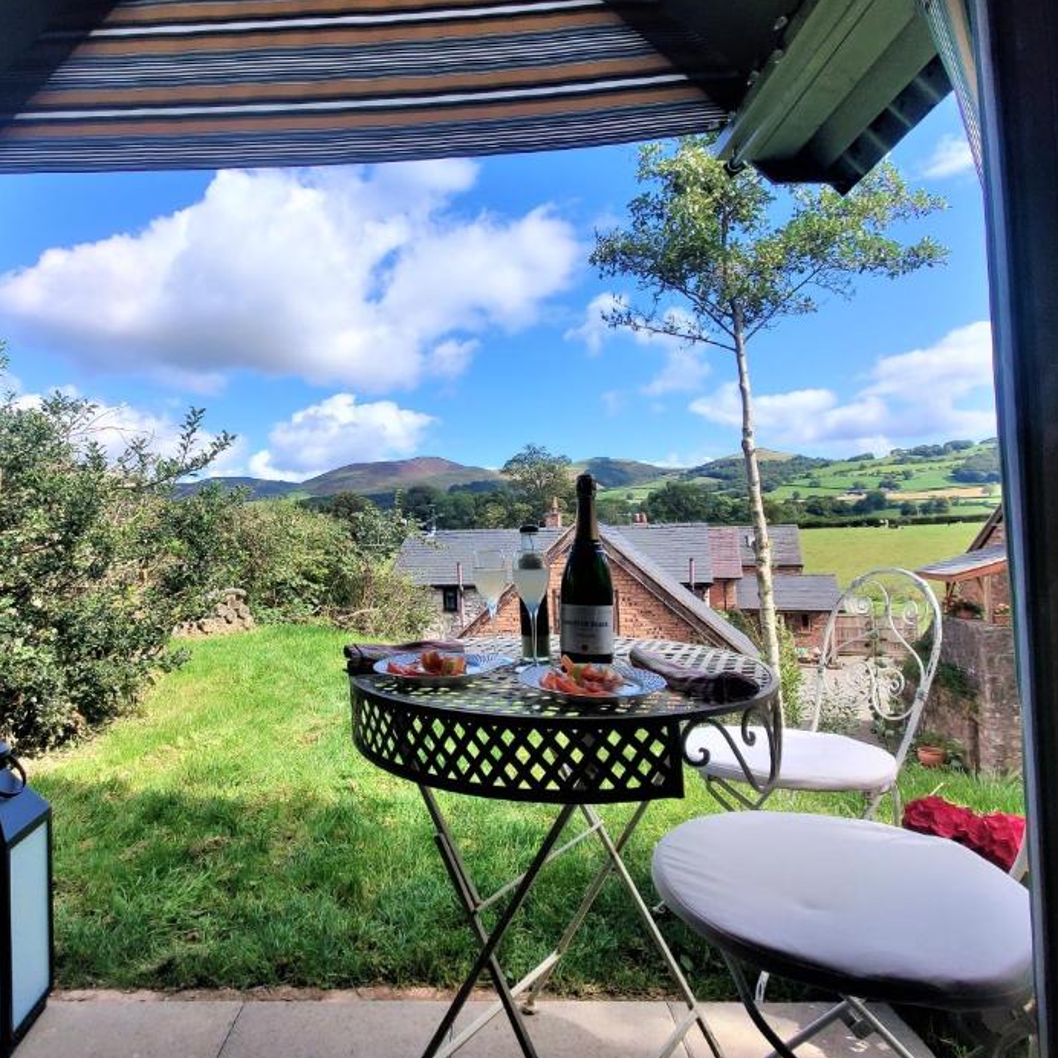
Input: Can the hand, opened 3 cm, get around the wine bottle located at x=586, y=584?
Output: no
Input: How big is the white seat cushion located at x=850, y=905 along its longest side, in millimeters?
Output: 447 mm
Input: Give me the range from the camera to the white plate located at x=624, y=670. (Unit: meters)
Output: 1.160 m
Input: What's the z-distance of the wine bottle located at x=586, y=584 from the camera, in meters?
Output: 1.244 m
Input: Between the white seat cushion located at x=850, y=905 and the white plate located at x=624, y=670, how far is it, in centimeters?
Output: 39.1 cm
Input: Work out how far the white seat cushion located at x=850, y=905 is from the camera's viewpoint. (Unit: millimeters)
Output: 903 mm
